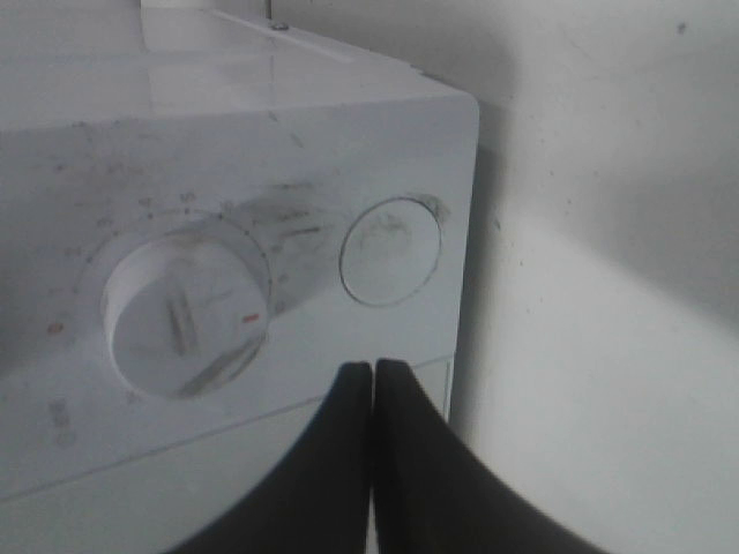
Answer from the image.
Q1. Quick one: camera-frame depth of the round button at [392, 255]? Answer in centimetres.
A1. 17.6

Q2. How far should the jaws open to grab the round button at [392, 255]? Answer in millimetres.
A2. 35

